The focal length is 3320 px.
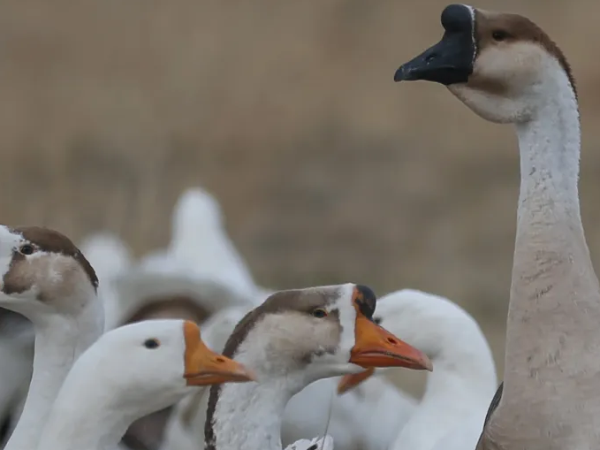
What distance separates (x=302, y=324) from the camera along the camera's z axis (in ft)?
28.6

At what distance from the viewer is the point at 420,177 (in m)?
31.1

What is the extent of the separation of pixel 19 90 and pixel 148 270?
1501 cm

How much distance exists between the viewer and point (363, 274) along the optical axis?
84.4 feet

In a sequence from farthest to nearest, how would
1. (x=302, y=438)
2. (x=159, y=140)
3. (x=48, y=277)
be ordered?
(x=159, y=140)
(x=302, y=438)
(x=48, y=277)

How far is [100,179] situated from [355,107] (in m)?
4.91

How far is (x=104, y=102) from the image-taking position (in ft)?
101

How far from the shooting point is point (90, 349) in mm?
8826

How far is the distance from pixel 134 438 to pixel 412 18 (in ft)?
68.4

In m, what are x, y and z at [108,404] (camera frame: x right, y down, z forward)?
(-0.50, 0.47, 8.75)

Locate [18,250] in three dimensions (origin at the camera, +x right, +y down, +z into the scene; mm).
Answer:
(-795, 73, 9417)

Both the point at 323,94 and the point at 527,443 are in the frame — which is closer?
the point at 527,443

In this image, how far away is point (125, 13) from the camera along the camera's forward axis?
1279 inches

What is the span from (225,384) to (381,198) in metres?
21.9

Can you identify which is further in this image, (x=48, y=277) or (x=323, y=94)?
(x=323, y=94)

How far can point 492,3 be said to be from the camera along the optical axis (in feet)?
112

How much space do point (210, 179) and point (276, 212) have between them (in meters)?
0.66

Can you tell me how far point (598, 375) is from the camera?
7.79 m

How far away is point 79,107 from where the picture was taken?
3068 centimetres

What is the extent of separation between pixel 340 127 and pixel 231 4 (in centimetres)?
215

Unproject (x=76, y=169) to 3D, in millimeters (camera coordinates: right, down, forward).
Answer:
(-1936, -482, 28829)

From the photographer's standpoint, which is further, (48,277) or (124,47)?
(124,47)

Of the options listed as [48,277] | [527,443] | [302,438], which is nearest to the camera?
[527,443]
